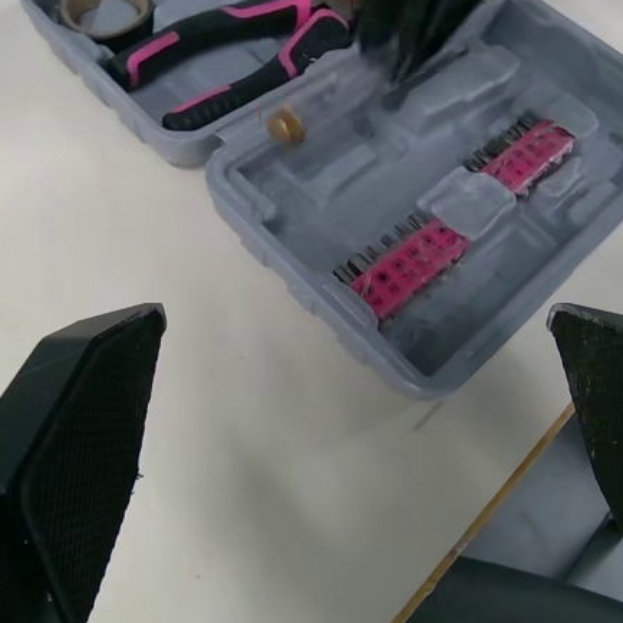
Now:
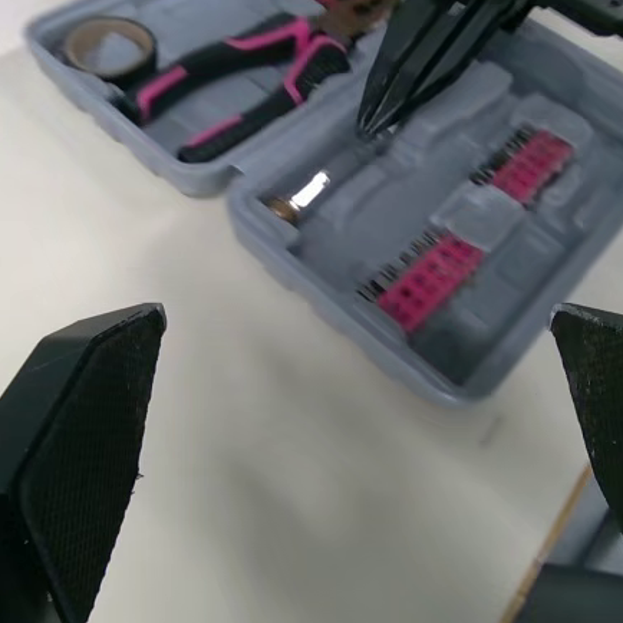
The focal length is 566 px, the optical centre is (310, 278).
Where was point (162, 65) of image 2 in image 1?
[157, 30]
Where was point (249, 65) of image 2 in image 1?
[247, 36]
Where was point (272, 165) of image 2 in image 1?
[257, 138]
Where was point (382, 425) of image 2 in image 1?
[346, 410]
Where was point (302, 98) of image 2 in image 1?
[297, 71]
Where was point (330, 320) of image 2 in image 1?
[304, 300]
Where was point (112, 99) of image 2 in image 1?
[102, 61]
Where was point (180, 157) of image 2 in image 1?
[164, 124]
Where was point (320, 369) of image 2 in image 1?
[288, 349]
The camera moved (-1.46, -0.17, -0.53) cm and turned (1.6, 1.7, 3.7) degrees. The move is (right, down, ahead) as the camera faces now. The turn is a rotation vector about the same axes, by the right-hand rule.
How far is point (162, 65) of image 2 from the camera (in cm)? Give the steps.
Same point in image 1: (157, 30)
Lens distortion: small
Corrected for the turn = (157, 30) rotated by (-1.6, -1.7, -3.7) degrees = (126, 57)
Disparity in x = 126 − 162 = -36 px
Pixels from centre = 126 − 310 = -184 px
Depth = (focal length × move right − pixels from centre × move ahead) ÷ disparity = (566 × (-1.46) − (-184) × (-0.53)) ÷ (-36) = (-826.36 − 97.52) ÷ (-36) = -923.88 ÷ (-36) = 25.7 cm
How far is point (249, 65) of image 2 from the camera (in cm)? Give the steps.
Same point in image 1: (247, 36)
Lens distortion: small
Corrected for the turn = (247, 36) rotated by (-1.6, -1.7, -3.7) degrees = (216, 59)
Disparity in x = 216 − 249 = -33 px
Pixels from centre = 216 − 310 = -94 px
Depth = (focal length × move right − pixels from centre × move ahead) ÷ disparity = (566 × (-1.46) − (-94) × (-0.53)) ÷ (-33) = (-826.36 − 49.82) ÷ (-33) = -876.18 ÷ (-33) = 26.6 cm
